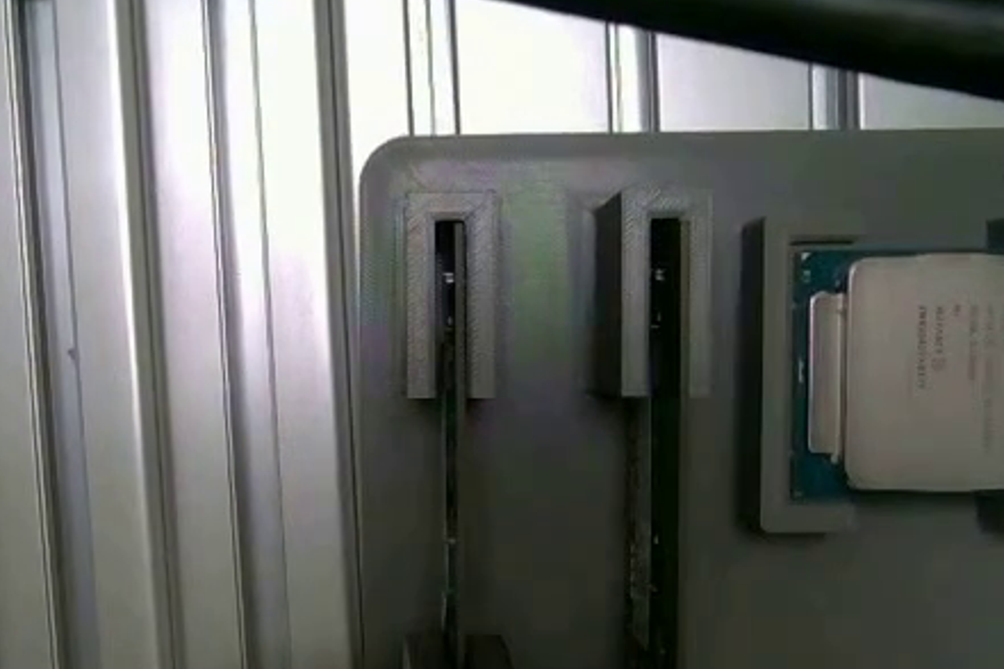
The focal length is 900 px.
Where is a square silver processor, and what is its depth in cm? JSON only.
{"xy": [950, 376], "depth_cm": 16.1}
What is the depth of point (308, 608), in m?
0.185
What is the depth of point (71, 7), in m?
0.180
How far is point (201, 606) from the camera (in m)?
0.186
